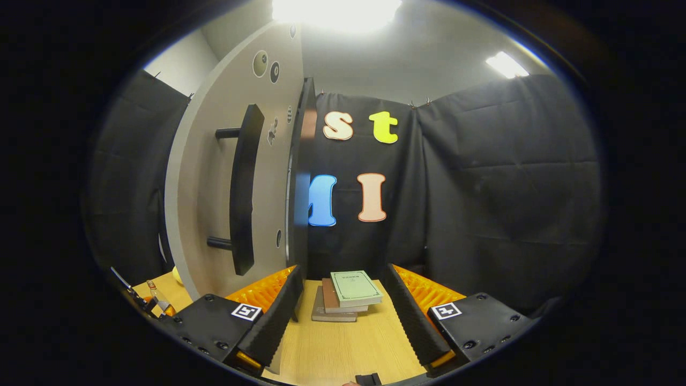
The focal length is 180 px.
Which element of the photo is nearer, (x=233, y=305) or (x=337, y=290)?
(x=233, y=305)

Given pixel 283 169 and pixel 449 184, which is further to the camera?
pixel 449 184

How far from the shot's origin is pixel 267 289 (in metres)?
0.094

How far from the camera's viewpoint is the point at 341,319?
0.445 metres

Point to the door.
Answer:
(209,177)

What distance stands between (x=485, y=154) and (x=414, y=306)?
79.7 cm

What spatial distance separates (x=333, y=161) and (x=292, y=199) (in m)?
0.569

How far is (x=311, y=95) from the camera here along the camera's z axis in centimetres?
44.4

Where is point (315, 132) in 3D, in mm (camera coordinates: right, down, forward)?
(-158, -413, 892)

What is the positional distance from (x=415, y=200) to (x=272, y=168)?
825 mm

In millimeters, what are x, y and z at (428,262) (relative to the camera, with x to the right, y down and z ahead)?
(439, 386, 753)

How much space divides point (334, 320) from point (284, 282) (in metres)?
0.531

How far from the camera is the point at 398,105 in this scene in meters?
1.014

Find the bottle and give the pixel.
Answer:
(159, 296)

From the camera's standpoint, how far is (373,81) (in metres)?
1.004

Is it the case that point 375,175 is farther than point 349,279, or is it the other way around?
point 375,175

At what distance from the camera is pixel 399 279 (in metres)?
0.112

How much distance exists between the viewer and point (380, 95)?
3.292 feet

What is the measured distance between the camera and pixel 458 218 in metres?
0.651
